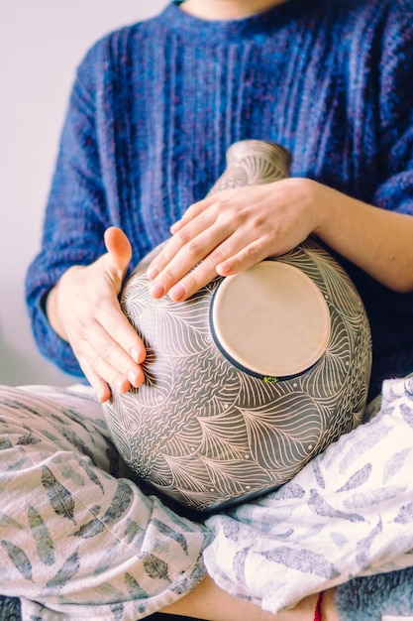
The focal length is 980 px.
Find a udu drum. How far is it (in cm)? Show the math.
Position in the image: (243, 367)
Edges: (180, 501), (287, 156)
Apparent size = √((287 - 180)² + (501 - 156)²) = 361 px
True size ≈ 35.0 cm
Distance = focal length · true size / apparent size = 980 · 35.0 / 361 = 95.0 cm
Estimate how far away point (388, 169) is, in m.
1.23
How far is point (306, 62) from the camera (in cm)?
123.5
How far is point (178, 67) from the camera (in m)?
1.28
